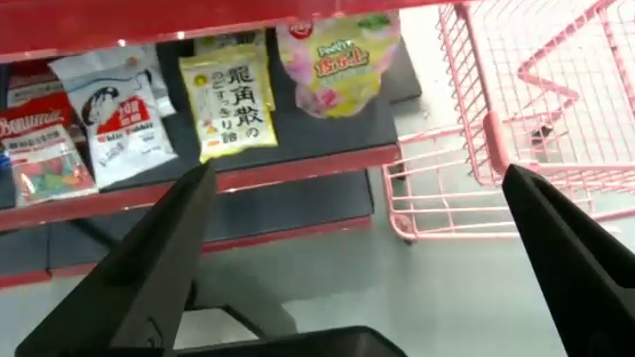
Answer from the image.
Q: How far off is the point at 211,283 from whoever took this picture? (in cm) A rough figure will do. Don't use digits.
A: One hundred seven centimetres.
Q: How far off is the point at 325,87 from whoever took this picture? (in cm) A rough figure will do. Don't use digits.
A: Fifty-nine centimetres.
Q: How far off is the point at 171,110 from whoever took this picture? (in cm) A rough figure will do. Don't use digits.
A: Sixty-five centimetres.
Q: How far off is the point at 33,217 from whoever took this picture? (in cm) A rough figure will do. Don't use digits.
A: Sixty-four centimetres.
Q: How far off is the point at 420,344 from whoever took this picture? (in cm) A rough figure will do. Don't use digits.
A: One hundred four centimetres.
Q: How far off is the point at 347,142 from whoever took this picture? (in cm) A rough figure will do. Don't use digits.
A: Sixty-seven centimetres.
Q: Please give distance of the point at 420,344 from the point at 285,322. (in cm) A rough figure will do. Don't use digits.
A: Thirty-nine centimetres.
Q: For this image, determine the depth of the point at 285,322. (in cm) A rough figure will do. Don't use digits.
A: One hundred five centimetres.
